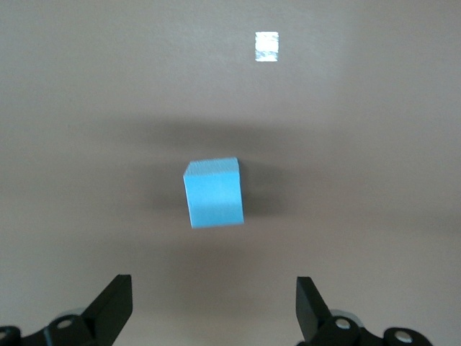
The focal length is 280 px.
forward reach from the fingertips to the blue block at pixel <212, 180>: 13.2 cm
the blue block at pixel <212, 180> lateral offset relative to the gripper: 1.1 cm left
